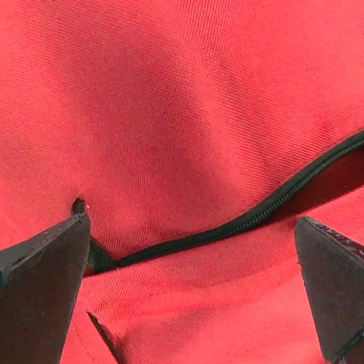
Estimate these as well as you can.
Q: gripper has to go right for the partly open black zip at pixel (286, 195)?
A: Yes.
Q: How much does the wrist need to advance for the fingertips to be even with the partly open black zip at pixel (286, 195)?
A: 0.02 m or so.
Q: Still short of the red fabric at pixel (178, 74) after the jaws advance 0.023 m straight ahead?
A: Yes.
